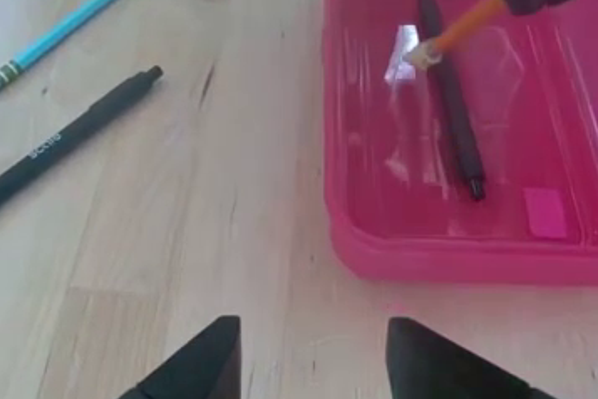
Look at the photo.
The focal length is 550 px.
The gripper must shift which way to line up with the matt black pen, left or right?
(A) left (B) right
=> A
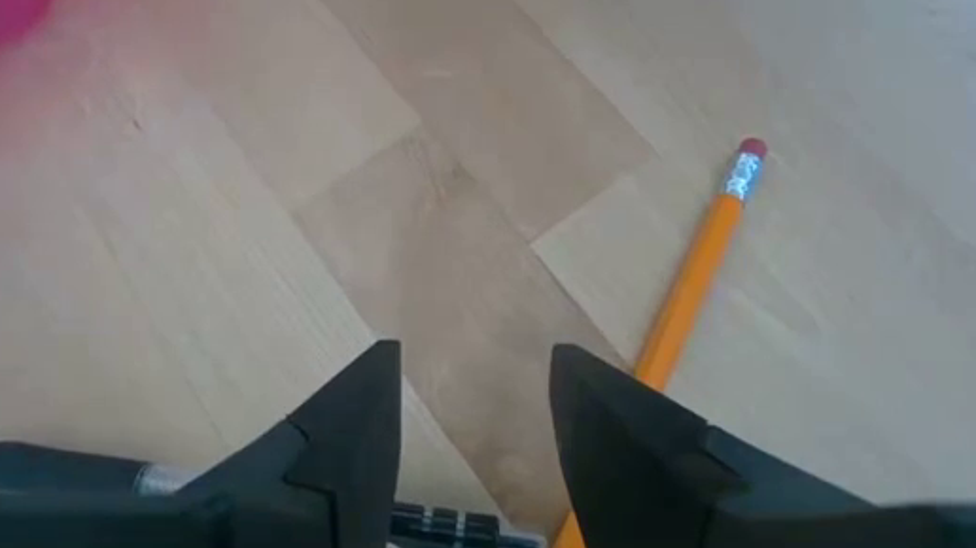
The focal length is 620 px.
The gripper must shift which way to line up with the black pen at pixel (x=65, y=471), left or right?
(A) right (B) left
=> B
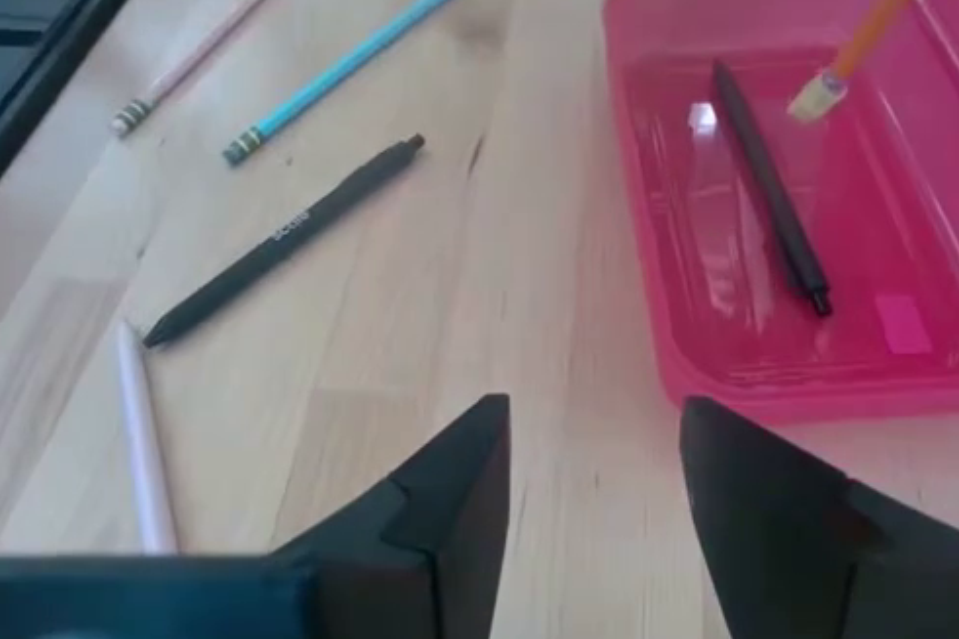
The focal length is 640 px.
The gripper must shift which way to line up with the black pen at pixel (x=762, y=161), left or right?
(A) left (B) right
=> B
